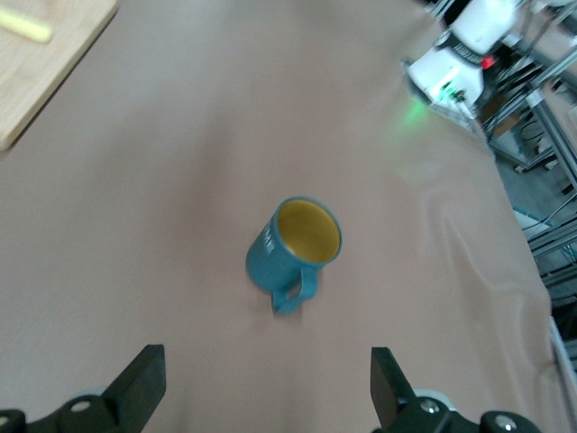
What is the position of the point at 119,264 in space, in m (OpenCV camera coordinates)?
(-0.175, 0.045, 0.355)

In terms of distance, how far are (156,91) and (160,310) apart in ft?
1.037

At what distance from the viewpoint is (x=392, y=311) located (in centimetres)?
48.5

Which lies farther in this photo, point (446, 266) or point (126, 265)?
point (446, 266)

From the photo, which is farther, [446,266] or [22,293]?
[446,266]

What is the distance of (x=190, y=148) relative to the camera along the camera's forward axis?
18.55 inches

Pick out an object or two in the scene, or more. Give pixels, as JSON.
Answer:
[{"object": "cup", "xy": [296, 253]}]

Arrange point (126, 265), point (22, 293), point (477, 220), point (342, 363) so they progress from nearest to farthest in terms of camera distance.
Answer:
point (22, 293)
point (126, 265)
point (342, 363)
point (477, 220)

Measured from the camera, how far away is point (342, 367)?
40.8 cm

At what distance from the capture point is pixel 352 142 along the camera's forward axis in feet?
2.125

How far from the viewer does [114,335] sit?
32.2 centimetres

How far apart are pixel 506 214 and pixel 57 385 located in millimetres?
851

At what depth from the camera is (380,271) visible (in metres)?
0.515

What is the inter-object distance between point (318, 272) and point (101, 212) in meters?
0.268

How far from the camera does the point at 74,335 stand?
1.010 ft

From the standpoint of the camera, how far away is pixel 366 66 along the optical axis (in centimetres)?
84.2

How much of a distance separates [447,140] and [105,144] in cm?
73.7

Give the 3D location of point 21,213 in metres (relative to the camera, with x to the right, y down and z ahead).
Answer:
(-0.264, -0.007, 0.338)
